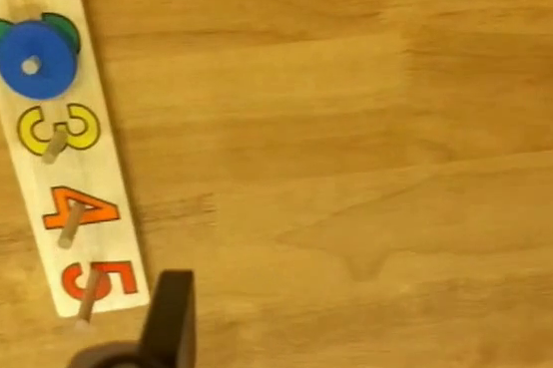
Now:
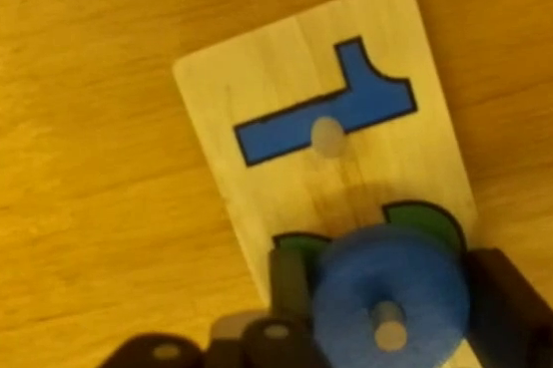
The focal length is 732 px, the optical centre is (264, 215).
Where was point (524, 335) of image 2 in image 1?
on the gripper
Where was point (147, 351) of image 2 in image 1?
on the gripper
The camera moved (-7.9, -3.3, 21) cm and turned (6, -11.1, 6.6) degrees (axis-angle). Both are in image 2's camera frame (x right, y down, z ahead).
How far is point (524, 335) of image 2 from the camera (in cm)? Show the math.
In image 1: it moves with the camera, so can't triangulate
Depth by eye: about 13.6 cm
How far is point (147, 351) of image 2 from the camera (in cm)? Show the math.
In image 1: it moves with the camera, so can't triangulate
Depth by eye: about 11.6 cm
